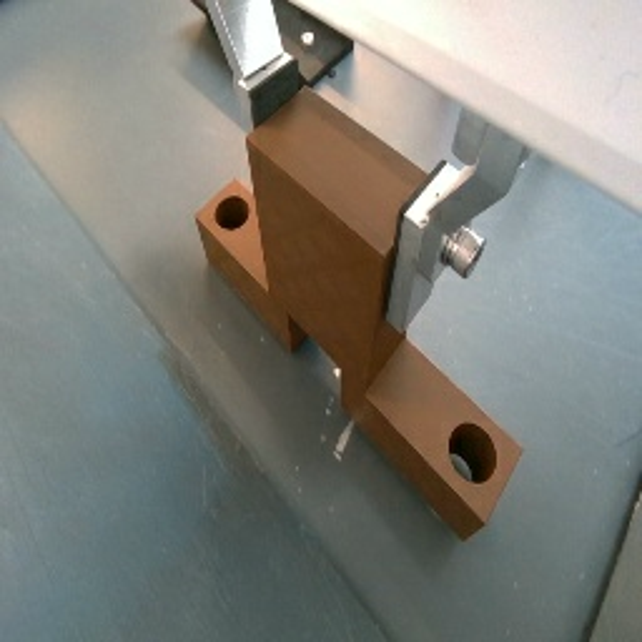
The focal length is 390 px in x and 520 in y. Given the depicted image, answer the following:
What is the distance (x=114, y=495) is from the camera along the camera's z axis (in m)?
0.17

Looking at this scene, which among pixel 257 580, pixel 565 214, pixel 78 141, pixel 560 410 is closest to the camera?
pixel 257 580

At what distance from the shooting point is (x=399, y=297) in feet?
0.42

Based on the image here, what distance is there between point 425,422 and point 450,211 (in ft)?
0.27

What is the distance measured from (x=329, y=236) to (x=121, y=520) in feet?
0.42

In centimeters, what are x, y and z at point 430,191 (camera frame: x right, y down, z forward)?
(3.2, -2.7, 10.9)

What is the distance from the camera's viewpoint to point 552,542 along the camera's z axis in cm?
17.9

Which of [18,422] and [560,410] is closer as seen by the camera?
[18,422]

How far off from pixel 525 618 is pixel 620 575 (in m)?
0.04

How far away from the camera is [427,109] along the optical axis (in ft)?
0.97

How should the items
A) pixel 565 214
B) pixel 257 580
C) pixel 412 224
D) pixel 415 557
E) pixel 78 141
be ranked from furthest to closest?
pixel 78 141
pixel 565 214
pixel 415 557
pixel 257 580
pixel 412 224

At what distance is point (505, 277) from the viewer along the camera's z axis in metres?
0.24

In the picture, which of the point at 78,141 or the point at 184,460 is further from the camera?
the point at 78,141

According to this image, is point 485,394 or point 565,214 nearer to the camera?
point 485,394

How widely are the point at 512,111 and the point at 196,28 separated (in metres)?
0.34

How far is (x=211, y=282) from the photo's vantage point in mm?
234

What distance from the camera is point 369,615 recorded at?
166 millimetres

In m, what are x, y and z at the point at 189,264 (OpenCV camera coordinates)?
(-0.076, -0.026, 0.239)

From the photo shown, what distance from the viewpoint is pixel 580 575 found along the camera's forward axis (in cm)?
17.4

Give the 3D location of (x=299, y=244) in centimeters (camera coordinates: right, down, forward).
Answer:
(-0.5, -2.1, 14.5)

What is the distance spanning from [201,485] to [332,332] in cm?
7.5

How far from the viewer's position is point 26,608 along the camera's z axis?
0.506ft

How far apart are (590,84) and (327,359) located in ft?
0.55
